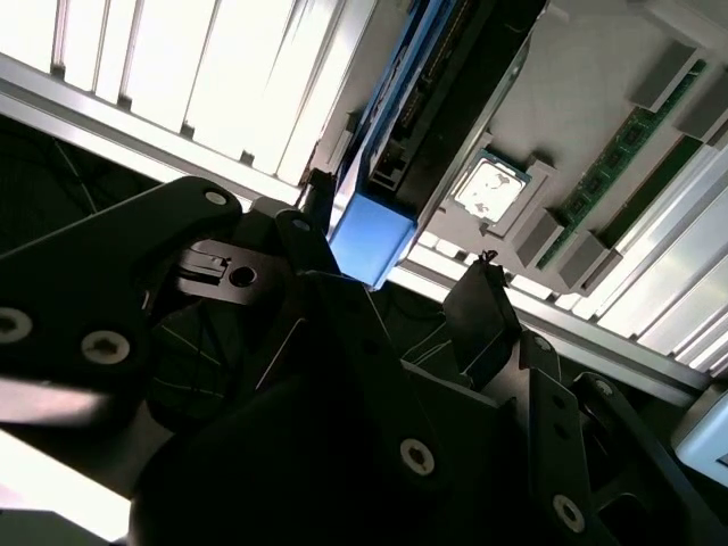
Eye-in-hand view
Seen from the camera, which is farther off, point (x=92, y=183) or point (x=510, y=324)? Point (x=92, y=183).
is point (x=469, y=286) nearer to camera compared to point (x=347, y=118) Yep.
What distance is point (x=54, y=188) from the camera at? 115.8 cm.
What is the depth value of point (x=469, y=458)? 7.7 cm.
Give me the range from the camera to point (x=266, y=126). 27.5 cm.
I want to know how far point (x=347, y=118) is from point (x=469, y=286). 15.7 cm.
